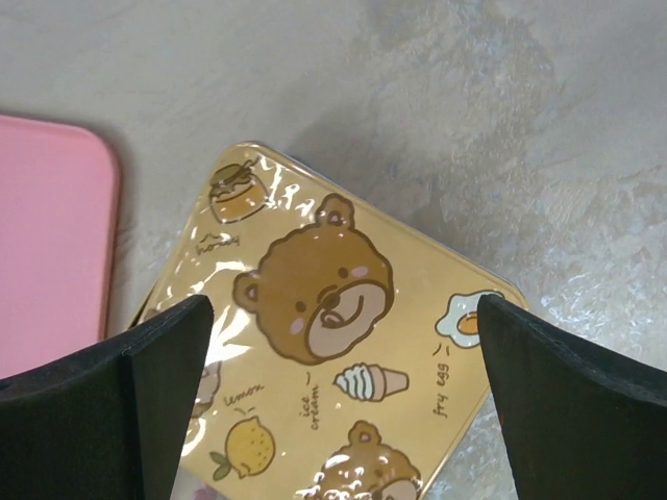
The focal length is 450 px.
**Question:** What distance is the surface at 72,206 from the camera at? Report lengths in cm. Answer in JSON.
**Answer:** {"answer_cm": 33.6}

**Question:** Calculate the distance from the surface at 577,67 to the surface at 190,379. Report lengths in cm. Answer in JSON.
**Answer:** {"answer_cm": 26.6}

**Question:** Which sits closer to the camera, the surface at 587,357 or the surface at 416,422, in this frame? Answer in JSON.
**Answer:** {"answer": "surface at 587,357"}

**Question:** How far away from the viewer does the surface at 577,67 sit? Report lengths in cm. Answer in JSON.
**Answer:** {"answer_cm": 25.8}

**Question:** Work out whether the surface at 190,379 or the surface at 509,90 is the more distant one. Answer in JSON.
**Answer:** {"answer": "surface at 509,90"}

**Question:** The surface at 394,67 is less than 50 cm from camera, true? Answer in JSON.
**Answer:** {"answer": true}

